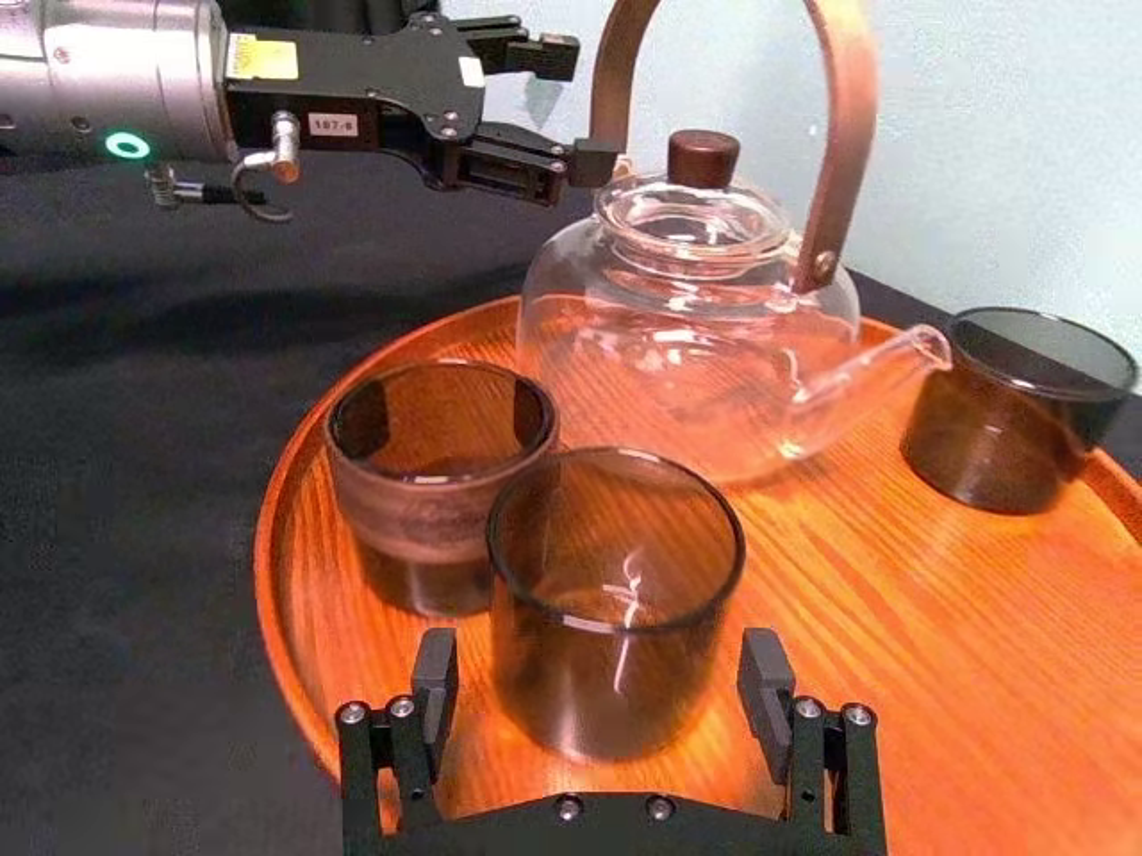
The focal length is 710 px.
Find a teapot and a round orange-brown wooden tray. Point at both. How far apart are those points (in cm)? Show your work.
Teapot: pixel (687, 329), depth ≈ 25.3 cm
Round orange-brown wooden tray: pixel (985, 632), depth ≈ 23.4 cm
Gap across the image ≈ 14.3 cm
Depth gap = 25.3 - 23.4 = 1.9 cm
Straight-line distance = √(gap across the image² + depth gap²) = √(14.3² + 1.9²) = 14.4 cm
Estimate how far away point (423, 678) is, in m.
0.16
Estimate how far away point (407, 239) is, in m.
0.51
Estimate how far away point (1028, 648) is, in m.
0.23
